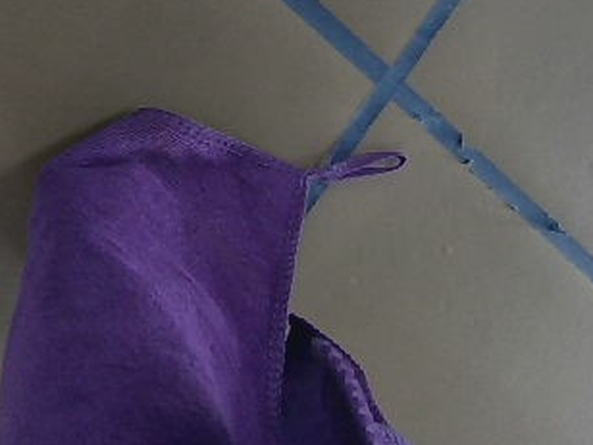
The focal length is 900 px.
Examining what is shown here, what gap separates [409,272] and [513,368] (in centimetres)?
9.5

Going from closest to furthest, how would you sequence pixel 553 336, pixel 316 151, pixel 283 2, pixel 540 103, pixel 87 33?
pixel 87 33, pixel 283 2, pixel 316 151, pixel 540 103, pixel 553 336

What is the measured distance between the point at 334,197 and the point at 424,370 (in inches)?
4.35

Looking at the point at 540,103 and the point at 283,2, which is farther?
the point at 540,103

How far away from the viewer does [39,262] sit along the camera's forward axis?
303mm

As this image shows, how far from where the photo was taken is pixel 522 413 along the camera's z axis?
19.04 inches

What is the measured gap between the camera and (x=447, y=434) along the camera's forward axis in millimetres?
464

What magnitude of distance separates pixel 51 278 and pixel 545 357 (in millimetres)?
288

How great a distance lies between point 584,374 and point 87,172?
1.008 ft

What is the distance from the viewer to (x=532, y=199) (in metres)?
0.440

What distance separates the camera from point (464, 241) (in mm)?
429

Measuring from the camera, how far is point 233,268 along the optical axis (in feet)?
1.123

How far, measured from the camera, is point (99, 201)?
318 mm

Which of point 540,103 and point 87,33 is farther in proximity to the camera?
point 540,103

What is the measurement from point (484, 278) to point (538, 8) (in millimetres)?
134

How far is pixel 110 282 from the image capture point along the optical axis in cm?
28.6

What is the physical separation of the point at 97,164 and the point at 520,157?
20.5 centimetres

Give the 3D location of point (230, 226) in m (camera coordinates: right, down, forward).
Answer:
(-0.025, 0.001, 0.350)

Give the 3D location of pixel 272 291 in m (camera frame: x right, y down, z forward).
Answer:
(-0.009, 0.027, 0.349)

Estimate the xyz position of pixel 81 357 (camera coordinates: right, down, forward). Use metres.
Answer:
(-0.061, 0.038, 0.263)

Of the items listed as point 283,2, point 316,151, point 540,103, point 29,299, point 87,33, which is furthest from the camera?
point 540,103

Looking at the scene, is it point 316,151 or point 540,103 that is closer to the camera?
point 316,151

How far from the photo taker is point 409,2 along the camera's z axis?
1.232 feet
